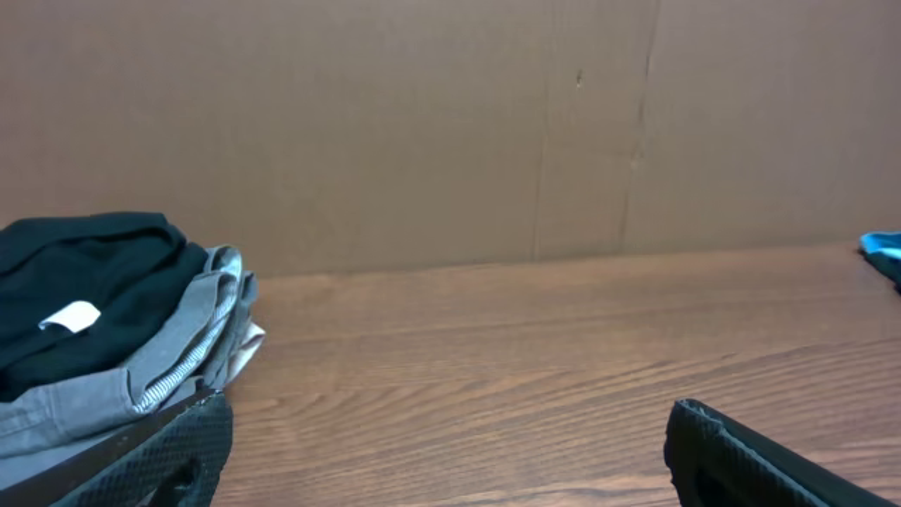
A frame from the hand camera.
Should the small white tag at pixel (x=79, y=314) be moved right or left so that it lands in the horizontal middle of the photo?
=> Right.
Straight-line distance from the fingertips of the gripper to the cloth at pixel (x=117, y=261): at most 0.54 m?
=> Yes.
